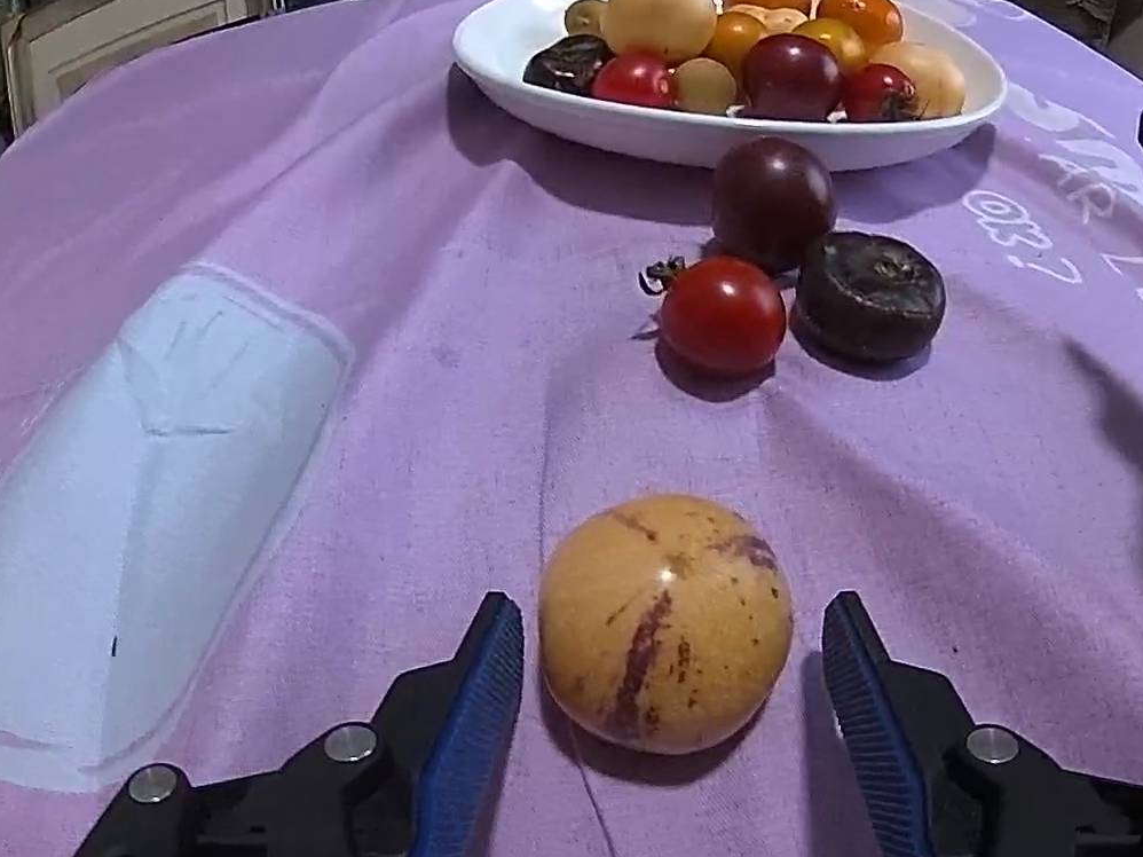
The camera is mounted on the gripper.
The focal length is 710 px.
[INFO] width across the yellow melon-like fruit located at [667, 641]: 41 mm
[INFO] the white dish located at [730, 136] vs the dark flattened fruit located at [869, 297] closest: The dark flattened fruit
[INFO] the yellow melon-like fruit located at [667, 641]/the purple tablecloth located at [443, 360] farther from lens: The purple tablecloth
